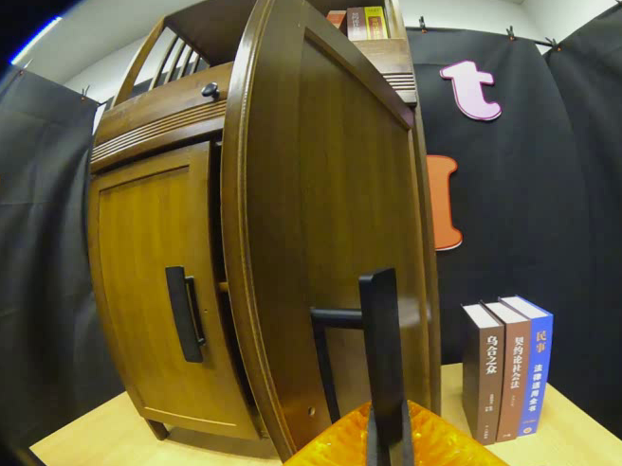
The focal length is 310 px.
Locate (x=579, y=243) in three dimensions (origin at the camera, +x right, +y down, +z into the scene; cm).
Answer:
(79.5, 1.3, 64.5)

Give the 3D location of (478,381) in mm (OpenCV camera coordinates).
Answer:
(246, 257, 357)

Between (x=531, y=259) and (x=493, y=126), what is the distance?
0.48m

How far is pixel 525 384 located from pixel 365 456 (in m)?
0.43

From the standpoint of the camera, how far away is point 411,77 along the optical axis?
337 mm

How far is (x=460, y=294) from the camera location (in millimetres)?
769

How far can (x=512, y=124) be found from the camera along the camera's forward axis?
2.418 feet

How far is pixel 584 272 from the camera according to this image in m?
0.63

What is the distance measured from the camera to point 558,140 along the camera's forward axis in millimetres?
682

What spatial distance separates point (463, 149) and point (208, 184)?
725 mm

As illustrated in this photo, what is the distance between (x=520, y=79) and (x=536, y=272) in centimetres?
76.9

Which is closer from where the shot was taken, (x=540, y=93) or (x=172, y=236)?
(x=172, y=236)

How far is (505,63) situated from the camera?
767 mm

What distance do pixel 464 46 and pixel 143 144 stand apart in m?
1.09

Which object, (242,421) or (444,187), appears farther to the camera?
(444,187)

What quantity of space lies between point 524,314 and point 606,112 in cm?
82.4

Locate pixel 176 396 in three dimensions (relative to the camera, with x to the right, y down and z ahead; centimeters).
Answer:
(-25.0, 29.9, 41.3)

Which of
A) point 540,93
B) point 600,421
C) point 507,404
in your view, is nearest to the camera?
point 507,404

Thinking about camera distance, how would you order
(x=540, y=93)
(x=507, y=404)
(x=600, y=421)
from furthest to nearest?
(x=540, y=93), (x=600, y=421), (x=507, y=404)

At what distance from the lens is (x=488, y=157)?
756 mm

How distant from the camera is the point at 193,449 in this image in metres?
0.45

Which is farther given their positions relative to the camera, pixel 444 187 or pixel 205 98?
pixel 444 187

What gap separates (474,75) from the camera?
0.77 metres
